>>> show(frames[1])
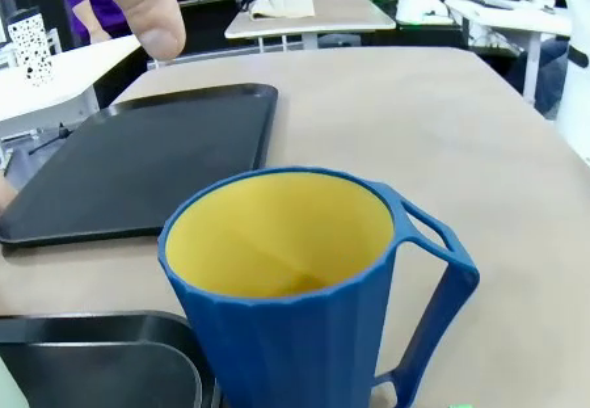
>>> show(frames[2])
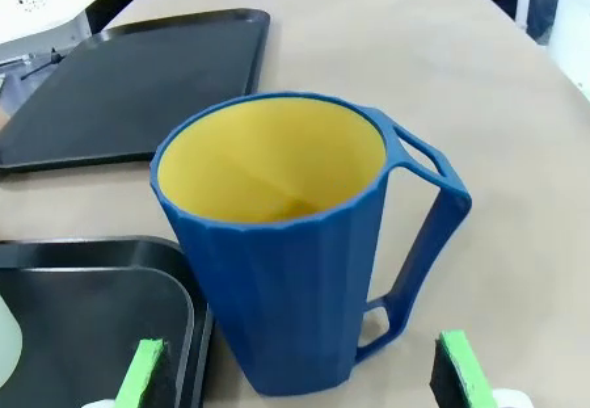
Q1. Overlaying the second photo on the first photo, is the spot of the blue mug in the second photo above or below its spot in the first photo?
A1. above

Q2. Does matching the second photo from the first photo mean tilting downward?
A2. yes

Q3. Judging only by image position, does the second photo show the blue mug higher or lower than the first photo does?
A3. higher

